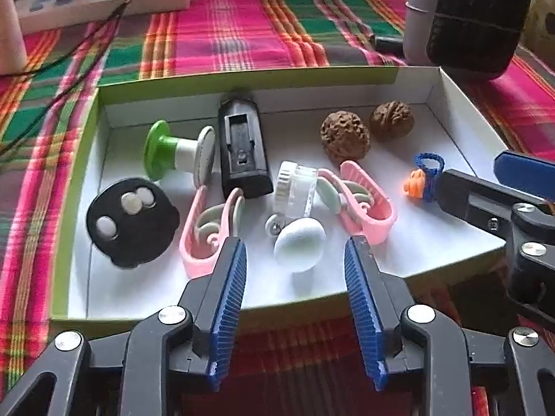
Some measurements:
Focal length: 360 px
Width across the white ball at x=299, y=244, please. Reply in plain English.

About 2.3 cm across.

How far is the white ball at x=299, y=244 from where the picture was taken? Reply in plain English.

Looks like 14.9 cm.

